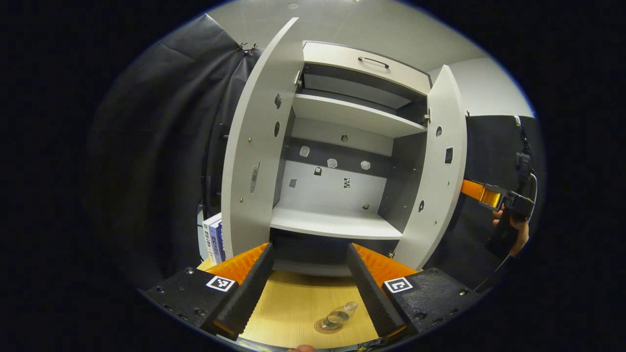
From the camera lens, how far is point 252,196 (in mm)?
254

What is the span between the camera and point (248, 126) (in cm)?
18.4

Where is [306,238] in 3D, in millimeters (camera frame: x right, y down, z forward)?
(-26, 307, 663)

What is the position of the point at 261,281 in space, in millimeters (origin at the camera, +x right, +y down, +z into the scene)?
(-40, 91, 92)

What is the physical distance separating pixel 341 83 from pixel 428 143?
0.424 m

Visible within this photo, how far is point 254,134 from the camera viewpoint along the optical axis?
20.9cm

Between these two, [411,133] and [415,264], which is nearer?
[415,264]

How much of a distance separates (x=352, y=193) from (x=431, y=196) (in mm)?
386

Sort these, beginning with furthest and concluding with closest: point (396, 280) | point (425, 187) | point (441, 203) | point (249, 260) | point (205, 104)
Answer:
point (205, 104), point (425, 187), point (441, 203), point (249, 260), point (396, 280)

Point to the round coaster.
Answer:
[328,326]

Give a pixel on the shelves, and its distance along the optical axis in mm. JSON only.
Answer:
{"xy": [337, 222], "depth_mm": 519}

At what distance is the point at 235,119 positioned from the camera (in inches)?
6.36

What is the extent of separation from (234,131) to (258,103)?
0.218ft

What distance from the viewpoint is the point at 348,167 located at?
688 mm

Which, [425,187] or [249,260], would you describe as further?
[425,187]

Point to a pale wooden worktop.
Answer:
(293,313)

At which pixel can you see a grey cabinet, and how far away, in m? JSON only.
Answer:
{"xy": [342, 146], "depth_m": 0.680}

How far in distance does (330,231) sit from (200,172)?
646 mm

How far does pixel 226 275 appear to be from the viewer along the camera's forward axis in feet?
0.244

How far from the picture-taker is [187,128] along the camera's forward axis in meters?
0.451

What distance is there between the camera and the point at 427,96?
374 millimetres
